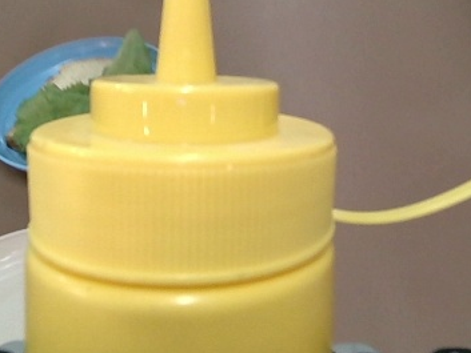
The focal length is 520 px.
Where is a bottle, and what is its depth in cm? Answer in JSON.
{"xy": [179, 244], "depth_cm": 7.7}
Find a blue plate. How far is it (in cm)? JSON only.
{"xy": [4, 124], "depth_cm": 50.8}
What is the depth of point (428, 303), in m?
0.36
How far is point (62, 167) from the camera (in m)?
0.08
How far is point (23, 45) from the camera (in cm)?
63.1
